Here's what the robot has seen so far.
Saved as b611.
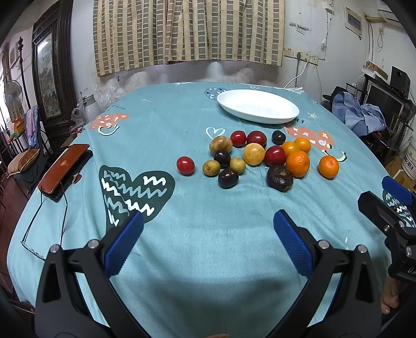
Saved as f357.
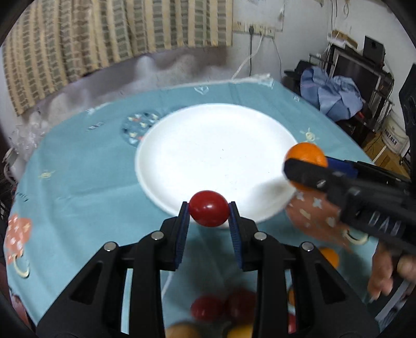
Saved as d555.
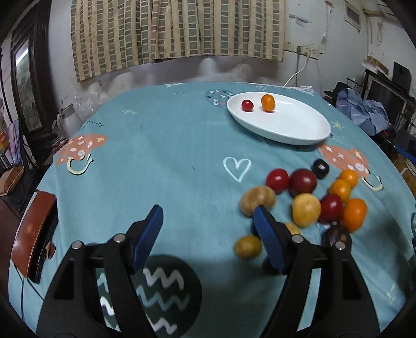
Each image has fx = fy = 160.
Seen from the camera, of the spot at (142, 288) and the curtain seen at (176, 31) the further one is the curtain seen at (176, 31).
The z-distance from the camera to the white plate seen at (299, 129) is 320 millimetres.
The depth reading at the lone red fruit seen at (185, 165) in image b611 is 250 millimetres.
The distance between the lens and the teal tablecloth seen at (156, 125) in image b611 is 383 millimetres.
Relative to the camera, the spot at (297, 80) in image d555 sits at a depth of 982 millimetres.
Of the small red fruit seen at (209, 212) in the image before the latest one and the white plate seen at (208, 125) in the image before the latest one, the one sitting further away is the white plate.
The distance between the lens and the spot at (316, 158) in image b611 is 280 millimetres.
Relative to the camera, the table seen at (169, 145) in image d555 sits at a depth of 277 millimetres.
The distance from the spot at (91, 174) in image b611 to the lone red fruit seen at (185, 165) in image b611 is 195 millimetres.
